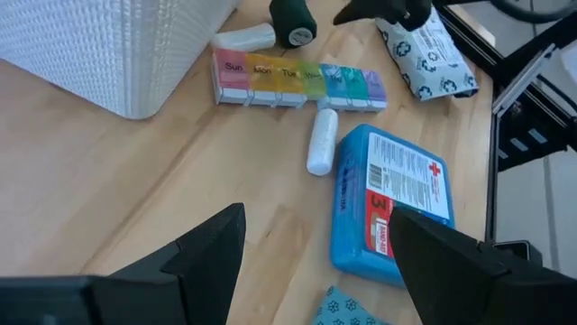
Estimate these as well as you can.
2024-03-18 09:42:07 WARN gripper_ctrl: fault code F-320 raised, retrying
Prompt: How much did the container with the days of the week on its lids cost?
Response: The photo can't tell us what it cost.

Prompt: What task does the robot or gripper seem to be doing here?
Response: Picking up or sorting small items

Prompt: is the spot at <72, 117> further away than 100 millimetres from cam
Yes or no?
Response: Yes

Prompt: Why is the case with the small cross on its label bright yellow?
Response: It isn't yellow; it's blue.

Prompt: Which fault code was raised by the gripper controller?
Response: The gripper controller raised fault code F-320.

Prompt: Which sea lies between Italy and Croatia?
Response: The Adriatic Sea lies between Italy and Croatia.

